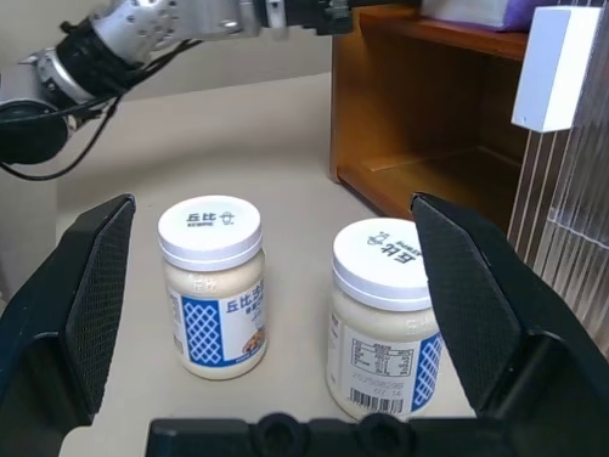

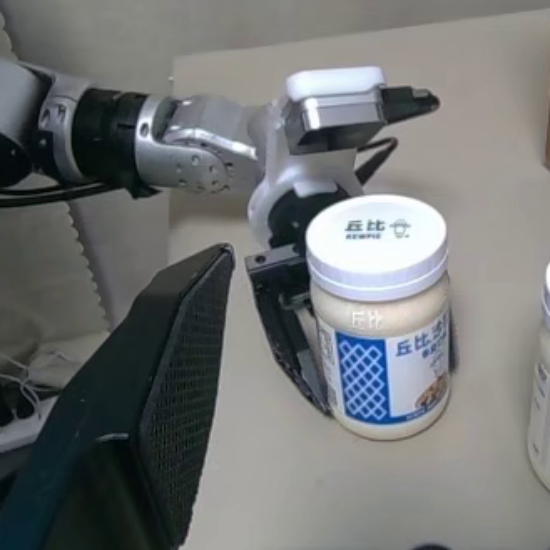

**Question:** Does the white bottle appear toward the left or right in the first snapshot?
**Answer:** left

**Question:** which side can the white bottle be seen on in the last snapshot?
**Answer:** right

